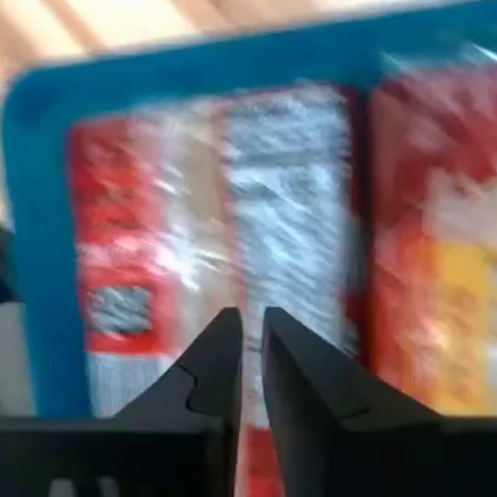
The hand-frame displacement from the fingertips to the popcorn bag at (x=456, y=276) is six centimetres to the right, zero centimetres up and three centimetres forward.
